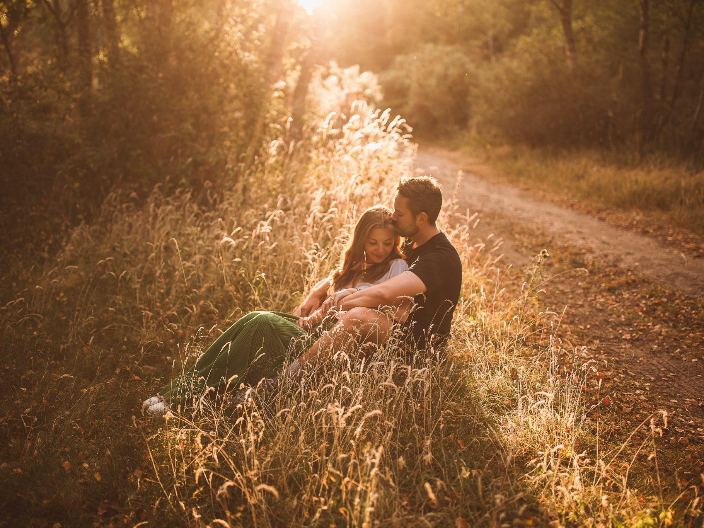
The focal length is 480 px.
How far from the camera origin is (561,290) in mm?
5626

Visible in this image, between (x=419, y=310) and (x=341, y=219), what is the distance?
8.36 ft

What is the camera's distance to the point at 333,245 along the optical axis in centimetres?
538

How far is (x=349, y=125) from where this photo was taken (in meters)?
6.66

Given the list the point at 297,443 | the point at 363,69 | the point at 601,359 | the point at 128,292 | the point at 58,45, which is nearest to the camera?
the point at 297,443

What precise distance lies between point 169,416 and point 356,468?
3.55 ft

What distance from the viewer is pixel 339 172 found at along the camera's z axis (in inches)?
269

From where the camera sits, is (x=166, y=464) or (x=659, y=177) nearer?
(x=166, y=464)

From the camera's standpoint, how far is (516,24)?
2852 cm

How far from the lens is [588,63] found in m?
13.2

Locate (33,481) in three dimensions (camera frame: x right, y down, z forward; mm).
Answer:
(-1829, 1247, 2743)

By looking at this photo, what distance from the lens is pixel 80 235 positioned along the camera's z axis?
6.11 m

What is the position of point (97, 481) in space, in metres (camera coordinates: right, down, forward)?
(-1.46, 1.25, 2.75)

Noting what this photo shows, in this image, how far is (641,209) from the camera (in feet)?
26.9

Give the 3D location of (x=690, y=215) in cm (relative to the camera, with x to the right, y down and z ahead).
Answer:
(523, -76, 737)

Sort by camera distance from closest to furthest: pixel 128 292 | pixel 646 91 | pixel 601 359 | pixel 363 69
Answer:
pixel 601 359 → pixel 128 292 → pixel 646 91 → pixel 363 69

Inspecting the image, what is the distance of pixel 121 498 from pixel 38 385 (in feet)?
4.61

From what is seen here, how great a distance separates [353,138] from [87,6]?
490cm

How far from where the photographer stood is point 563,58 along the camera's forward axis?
13.1 meters

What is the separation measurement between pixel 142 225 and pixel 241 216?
1.25 meters

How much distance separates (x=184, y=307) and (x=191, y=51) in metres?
4.19

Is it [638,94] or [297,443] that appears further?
[638,94]

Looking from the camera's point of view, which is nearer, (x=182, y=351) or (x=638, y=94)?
(x=182, y=351)
